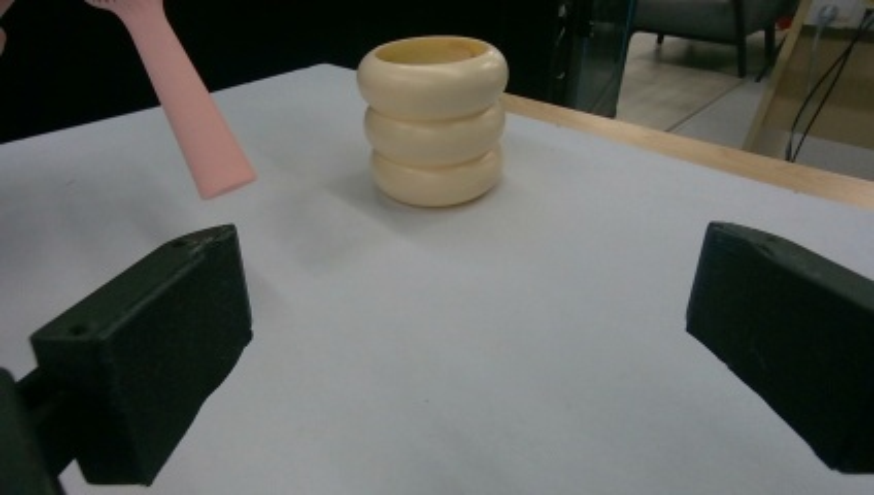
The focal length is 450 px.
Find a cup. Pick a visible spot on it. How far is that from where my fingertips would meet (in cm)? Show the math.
Where the fingertips would meet: pixel (471, 273), depth ≈ 11.2 cm
Cup: pixel (433, 118), depth ≈ 28.4 cm
Forward = object depth - fingertip depth = 28.4 - 11.2 = 17.2 cm
Right of the fingertips ≈ -1.0 cm
Down from the fingertips ≈ -8.8 cm
Straight-line distance = √(forward² + right² + down²) = √(17.2² + (-1.0)² + (-8.8)²) = 19.3 cm
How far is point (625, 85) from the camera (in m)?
2.736
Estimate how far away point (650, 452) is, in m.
0.174
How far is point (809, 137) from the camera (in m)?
1.224
